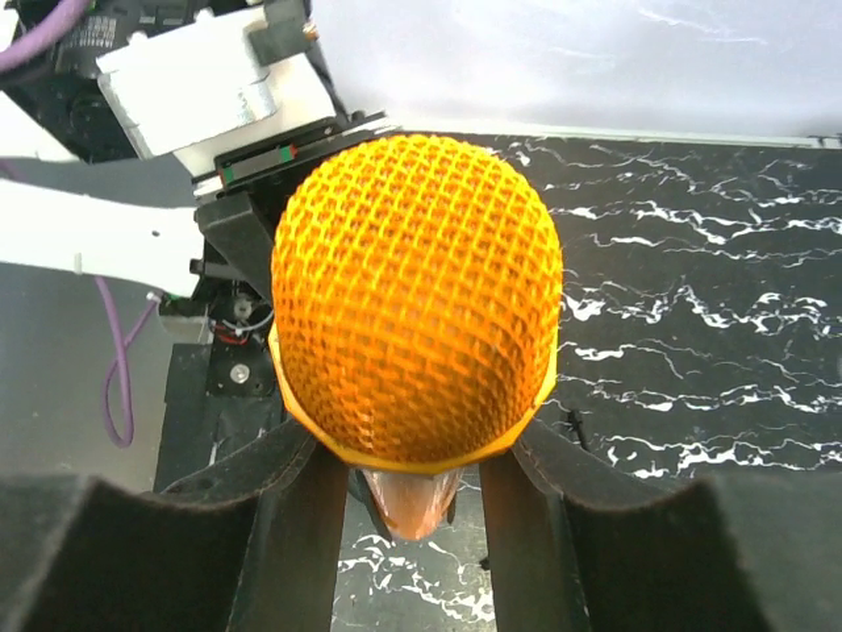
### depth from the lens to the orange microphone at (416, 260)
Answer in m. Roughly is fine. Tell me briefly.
The orange microphone at (416, 260) sits 0.07 m from the camera.

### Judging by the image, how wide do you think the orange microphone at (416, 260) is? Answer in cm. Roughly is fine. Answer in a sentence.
The real-world width of the orange microphone at (416, 260) is close to 5 cm.

